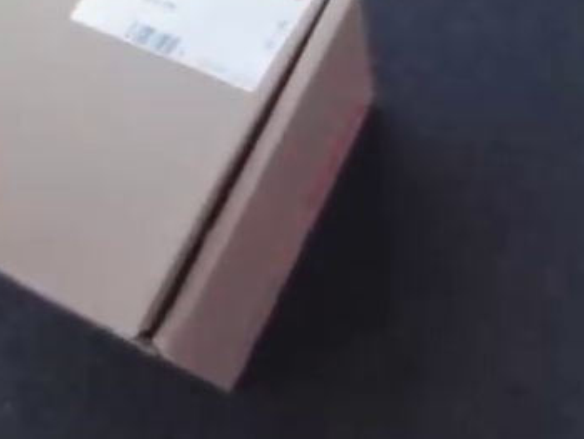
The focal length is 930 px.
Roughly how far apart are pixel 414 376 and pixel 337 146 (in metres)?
0.088

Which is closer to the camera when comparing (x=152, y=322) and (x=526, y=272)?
(x=152, y=322)

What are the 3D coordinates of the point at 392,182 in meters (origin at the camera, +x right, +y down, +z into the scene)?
(0.038, -0.014, 0.346)

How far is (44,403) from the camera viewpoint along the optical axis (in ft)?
1.102

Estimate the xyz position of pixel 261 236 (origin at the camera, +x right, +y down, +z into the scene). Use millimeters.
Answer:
(-10, 5, 287)

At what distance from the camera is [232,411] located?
1.072ft

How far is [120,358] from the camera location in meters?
0.338

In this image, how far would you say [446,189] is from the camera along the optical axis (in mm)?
342

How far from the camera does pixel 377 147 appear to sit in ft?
1.151

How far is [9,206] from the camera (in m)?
0.263

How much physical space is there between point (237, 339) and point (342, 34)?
0.107m

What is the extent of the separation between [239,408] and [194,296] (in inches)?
3.44

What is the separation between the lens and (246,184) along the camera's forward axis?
0.260 meters

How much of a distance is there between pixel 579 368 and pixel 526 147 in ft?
0.285

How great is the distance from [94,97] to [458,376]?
159 mm

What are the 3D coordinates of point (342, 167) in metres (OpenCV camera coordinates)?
(0.019, -0.020, 0.351)

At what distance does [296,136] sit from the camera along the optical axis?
0.279 metres

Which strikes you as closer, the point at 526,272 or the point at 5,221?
the point at 5,221

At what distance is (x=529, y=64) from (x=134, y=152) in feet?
0.572

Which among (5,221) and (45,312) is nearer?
(5,221)

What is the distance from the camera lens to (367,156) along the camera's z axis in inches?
13.81
